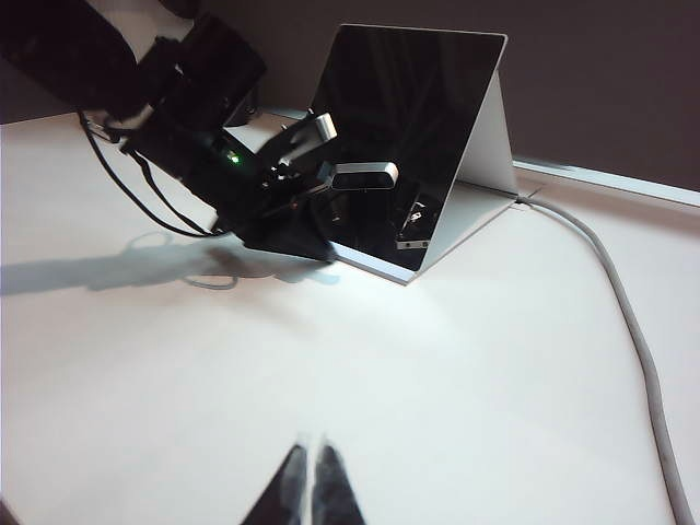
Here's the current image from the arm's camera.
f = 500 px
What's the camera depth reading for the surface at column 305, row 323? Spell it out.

Thirty-eight centimetres.

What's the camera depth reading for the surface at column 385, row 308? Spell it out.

Forty centimetres.

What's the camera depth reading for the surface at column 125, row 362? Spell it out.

Thirty-three centimetres.

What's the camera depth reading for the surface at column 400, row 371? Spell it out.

Thirty-three centimetres.

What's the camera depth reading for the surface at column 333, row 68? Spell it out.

Fifty-three centimetres.

